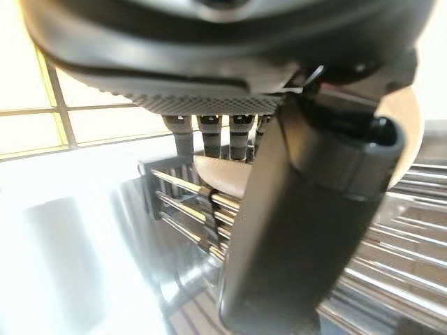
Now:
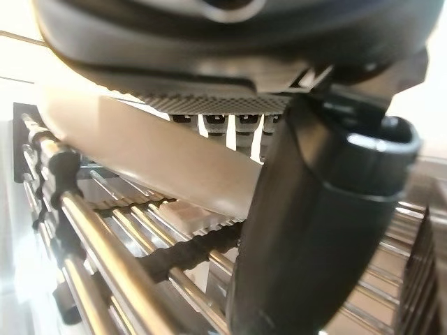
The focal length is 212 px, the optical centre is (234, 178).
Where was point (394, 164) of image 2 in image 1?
on the gripper
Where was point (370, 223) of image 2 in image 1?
on the gripper
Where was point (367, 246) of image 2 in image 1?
on the gripper
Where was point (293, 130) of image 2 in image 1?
on the gripper
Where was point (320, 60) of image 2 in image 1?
on the gripper
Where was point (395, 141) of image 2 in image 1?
on the gripper
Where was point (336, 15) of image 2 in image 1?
on the gripper
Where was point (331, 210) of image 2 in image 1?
on the gripper
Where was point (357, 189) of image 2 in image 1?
on the gripper
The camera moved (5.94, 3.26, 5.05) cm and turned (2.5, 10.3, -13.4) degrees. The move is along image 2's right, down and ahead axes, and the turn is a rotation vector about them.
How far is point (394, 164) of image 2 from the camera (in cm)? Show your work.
Same point in image 1: it moves with the camera, so can't triangulate
Estimated depth ≈ 5.0 cm
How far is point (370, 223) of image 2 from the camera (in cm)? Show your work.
Same point in image 1: it moves with the camera, so can't triangulate
Estimated depth ≈ 5.4 cm
